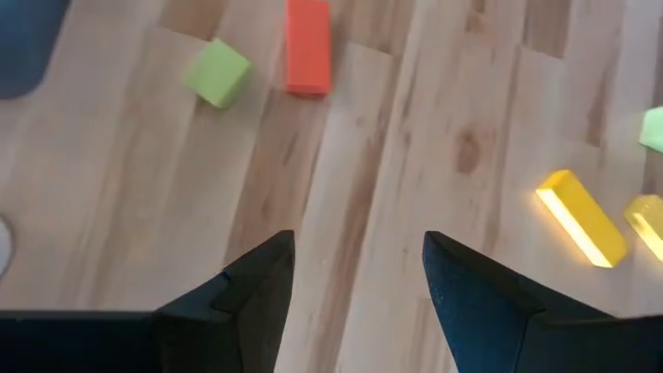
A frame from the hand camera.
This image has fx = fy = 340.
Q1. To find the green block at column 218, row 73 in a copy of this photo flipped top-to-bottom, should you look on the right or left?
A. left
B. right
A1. A

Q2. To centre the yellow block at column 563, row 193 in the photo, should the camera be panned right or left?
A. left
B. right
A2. B

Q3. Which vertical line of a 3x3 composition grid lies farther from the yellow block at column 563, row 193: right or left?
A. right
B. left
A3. B

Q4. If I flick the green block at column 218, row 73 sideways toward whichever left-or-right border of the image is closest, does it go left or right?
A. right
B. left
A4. B

